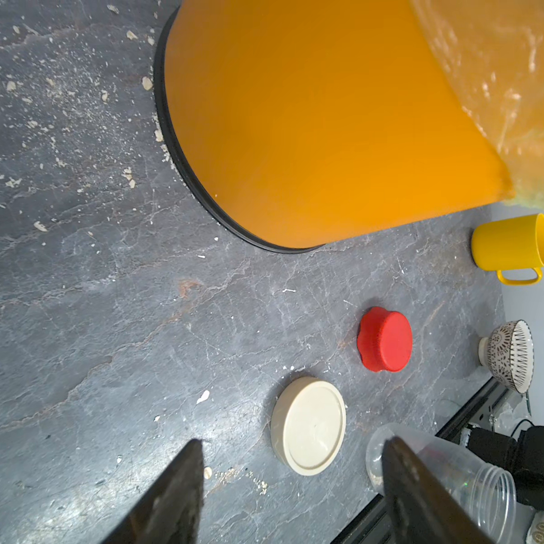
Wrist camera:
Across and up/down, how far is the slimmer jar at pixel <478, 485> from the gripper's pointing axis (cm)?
16.8 cm to the right, then 19.6 cm down.
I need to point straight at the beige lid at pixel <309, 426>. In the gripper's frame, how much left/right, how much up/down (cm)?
1.5 cm to the right, then 15.7 cm down.
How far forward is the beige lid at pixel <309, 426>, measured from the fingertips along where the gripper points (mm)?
About 130 mm.
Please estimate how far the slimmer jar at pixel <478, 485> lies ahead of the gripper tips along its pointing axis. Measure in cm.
About 10.3 cm.
